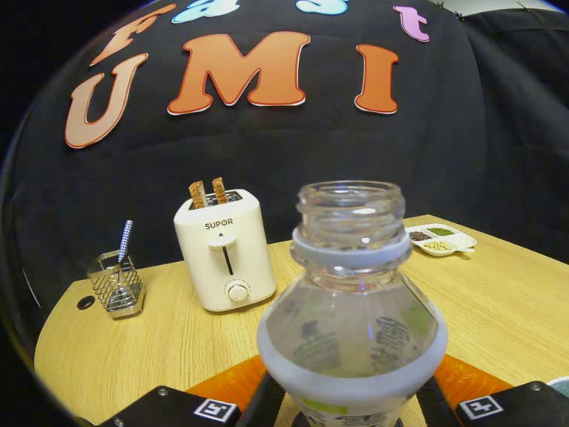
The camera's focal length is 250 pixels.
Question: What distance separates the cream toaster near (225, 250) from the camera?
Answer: 29 cm

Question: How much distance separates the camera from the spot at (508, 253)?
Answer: 39 cm

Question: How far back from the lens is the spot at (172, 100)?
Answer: 50 cm

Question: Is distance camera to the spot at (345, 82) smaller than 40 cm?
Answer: no

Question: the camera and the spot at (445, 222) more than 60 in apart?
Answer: no

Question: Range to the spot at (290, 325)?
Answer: 8 cm

